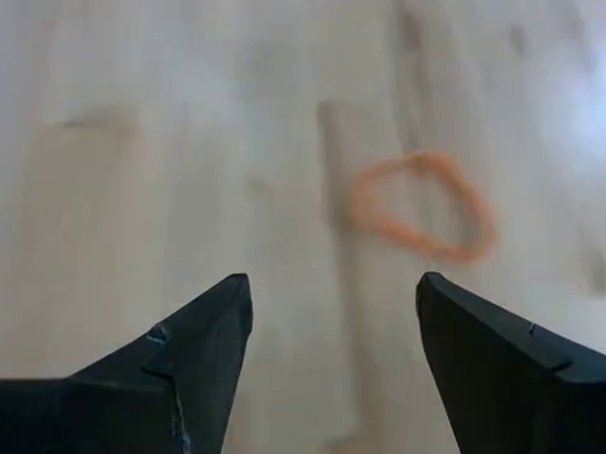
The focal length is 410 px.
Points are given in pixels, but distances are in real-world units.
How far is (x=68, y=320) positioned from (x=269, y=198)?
0.10 metres

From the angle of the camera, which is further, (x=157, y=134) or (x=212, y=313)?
(x=157, y=134)

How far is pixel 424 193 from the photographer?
0.659 feet

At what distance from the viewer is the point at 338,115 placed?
0.21m

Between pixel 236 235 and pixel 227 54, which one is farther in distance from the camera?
pixel 227 54

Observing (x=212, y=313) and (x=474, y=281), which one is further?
(x=474, y=281)

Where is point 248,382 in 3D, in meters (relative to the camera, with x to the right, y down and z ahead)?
(-0.022, 0.061, 0.162)

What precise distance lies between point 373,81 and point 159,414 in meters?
0.21

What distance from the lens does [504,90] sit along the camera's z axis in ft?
0.76

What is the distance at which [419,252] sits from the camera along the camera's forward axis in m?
0.19

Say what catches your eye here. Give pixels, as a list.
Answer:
- orange band [423, 206]

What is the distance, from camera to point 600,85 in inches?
9.46

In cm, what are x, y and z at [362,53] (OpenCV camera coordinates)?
(3.3, -9.7, 22.7)

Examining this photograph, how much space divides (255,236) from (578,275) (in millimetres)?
154

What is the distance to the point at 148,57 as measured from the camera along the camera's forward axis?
0.688 feet

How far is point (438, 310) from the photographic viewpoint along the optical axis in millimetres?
92

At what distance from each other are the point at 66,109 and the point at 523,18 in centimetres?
26.7

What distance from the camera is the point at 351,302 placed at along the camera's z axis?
0.18 m
